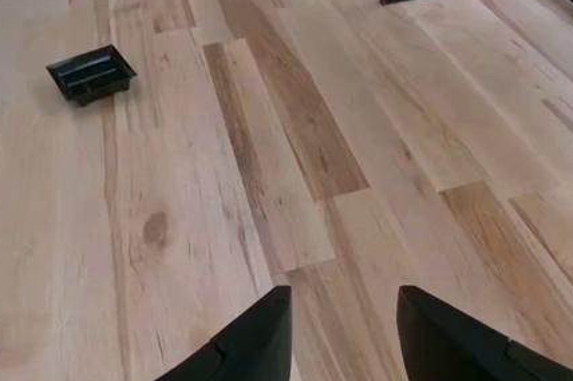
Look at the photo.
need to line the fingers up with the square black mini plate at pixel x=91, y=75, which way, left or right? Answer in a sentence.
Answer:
Horizontally, the square black mini plate at pixel x=91, y=75 is offset from the gripper to the left.
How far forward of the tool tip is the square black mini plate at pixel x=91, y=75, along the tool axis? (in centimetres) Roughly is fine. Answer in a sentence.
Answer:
Along where the gripper points, the separation between its tips and the square black mini plate at pixel x=91, y=75 is 31 centimetres.
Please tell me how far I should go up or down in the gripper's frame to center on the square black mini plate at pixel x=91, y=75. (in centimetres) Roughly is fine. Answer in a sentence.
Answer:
The TCP, moving up or down in the gripper's frame to center on the square black mini plate at pixel x=91, y=75, needs to go 5 centimetres up.
